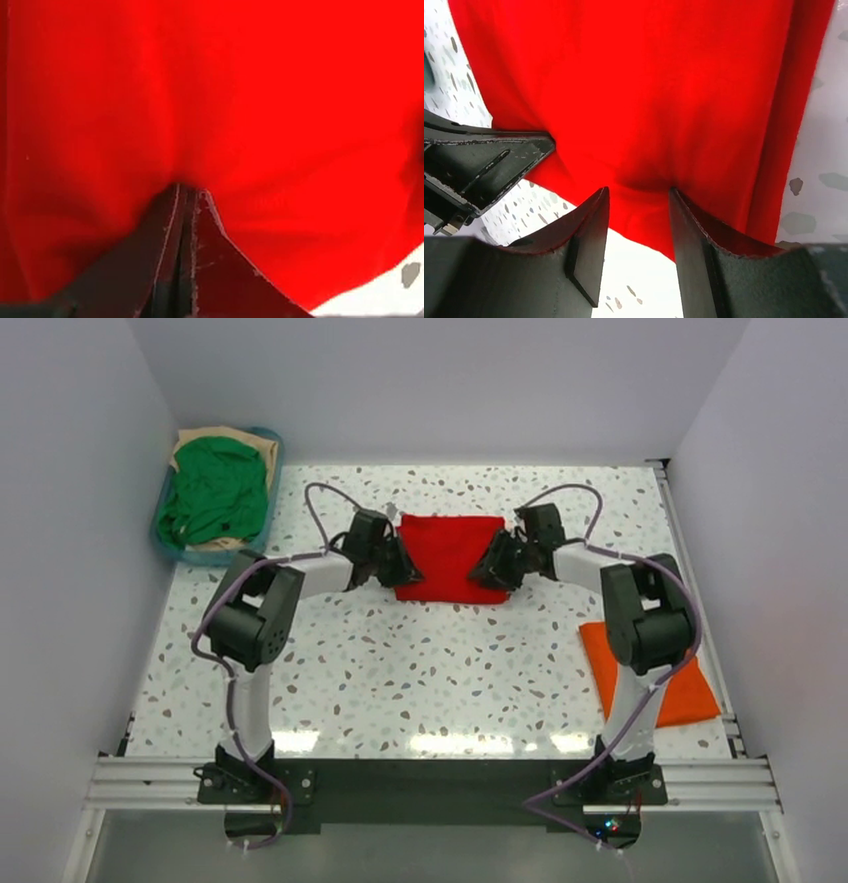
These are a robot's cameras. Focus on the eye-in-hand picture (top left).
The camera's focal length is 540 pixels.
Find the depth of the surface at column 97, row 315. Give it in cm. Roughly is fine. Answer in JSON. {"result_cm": 7}
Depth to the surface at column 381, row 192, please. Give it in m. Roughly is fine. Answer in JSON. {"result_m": 0.21}
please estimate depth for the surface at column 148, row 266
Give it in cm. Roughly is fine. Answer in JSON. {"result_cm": 9}
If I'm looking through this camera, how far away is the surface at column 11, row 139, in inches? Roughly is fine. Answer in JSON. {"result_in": 5}
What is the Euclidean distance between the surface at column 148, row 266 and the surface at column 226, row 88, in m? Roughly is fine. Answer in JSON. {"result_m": 0.07}
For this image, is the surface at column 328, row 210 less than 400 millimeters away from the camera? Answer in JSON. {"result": true}
